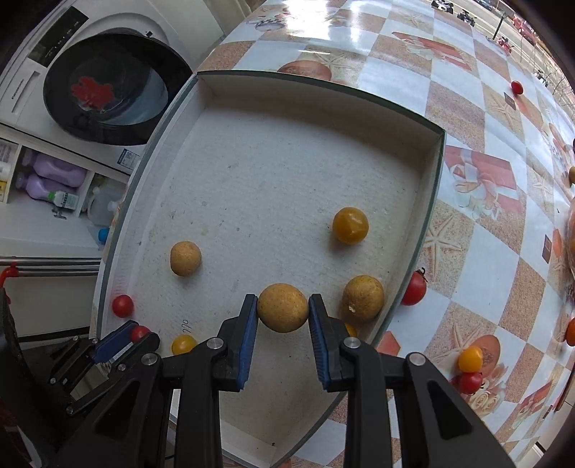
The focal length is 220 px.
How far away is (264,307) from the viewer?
0.109 metres

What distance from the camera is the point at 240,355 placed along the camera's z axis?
74 millimetres

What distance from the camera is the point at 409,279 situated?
10.3 centimetres

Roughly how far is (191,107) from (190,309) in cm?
18.0

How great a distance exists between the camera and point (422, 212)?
4.40 inches

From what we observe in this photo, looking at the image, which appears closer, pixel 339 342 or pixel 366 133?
pixel 339 342

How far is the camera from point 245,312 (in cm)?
10.1

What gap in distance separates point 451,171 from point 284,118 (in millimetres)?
141

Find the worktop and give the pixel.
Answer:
[463,118]

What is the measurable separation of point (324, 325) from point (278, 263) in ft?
0.219

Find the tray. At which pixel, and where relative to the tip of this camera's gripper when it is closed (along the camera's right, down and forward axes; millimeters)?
[430, 201], offset (83, -62, -25)

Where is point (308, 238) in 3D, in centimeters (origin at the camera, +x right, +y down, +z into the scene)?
(1.8, -0.5, 14.7)

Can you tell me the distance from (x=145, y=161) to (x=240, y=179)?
0.088m

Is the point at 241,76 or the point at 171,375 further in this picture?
the point at 241,76

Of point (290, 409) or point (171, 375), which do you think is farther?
point (290, 409)

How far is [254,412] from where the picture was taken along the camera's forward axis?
14.6 centimetres

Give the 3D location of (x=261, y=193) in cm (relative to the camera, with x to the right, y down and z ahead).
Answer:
(-1.5, -3.8, 15.6)

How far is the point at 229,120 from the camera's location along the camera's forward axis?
0.555 ft

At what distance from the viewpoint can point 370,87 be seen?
0.146 meters
